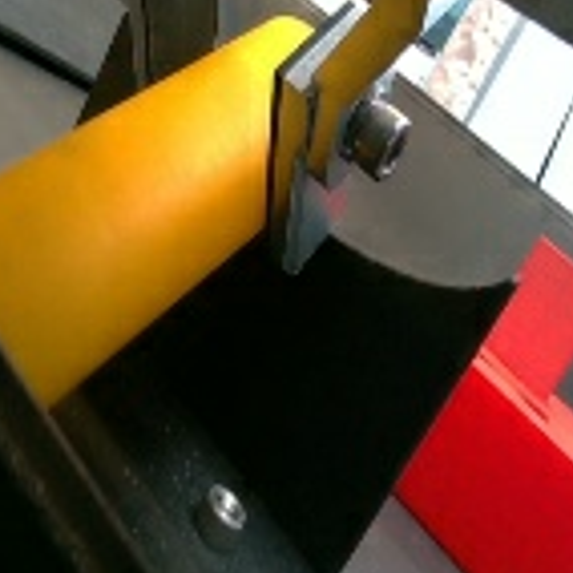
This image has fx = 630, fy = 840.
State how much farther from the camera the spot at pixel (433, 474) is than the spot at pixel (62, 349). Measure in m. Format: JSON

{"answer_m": 0.147}

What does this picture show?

A close-up of a yellow cylinder beside metal plates and a bolt, with black parts below and a bright red object on the right.

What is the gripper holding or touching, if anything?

It's not clear from this view.

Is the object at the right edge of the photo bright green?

No, the object at the right edge is red.

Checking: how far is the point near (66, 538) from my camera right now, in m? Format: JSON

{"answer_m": 0.058}

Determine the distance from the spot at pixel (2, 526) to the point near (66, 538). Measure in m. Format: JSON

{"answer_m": 0.021}

